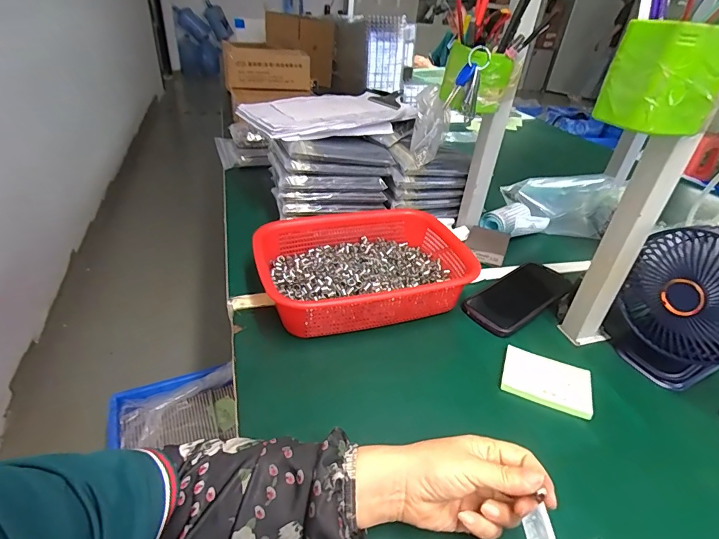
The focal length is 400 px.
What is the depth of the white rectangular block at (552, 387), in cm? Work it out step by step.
Edges: (502, 368), (592, 397)
Real span ≈ 10.9 cm
Span in the image = √((592 − 502)² + (397 − 368)²) = 95 px
Depth = focal length × real span / span in the image = 400 × 10.9 / 95 = 45.9 cm
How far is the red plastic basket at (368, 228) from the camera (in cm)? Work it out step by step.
Edges: (261, 285), (474, 255)
Real span ≈ 30.5 cm
Span in the image = √((474 − 261)² + (285 − 255)²) = 215 px
Depth = focal length × real span / span in the image = 400 × 30.5 / 215 = 56.7 cm
